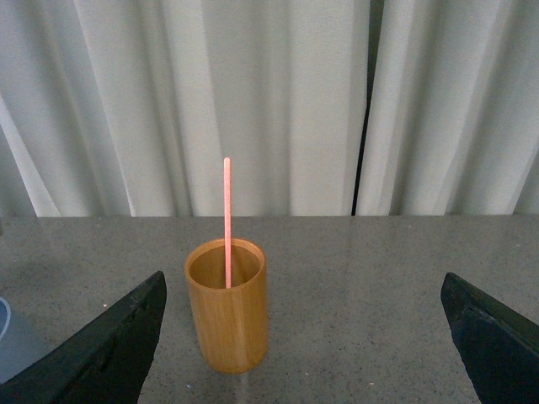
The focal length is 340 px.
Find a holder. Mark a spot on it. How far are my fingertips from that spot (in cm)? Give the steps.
Where the fingertips would meet: at (296, 281), depth ≈ 10.0 cm
Holder: at (226, 323), depth ≈ 32.1 cm
Forward = object depth - fingertip depth = 32.1 - 10.0 = 22.1 cm
Right of the fingertips ≈ -4.9 cm
Down from the fingertips ≈ 9.0 cm
Total distance = sqrt(forward^2 + right^2 + down^2) = sqrt(22.1^2 + (-4.9)^2 + 9.0^2) = 24.4 cm
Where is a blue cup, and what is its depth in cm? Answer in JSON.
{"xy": [13, 346], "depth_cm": 28.8}
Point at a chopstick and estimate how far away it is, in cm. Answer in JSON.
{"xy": [226, 218], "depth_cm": 35.7}
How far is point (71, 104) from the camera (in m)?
0.600
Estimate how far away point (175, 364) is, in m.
0.377
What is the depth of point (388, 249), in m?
0.557
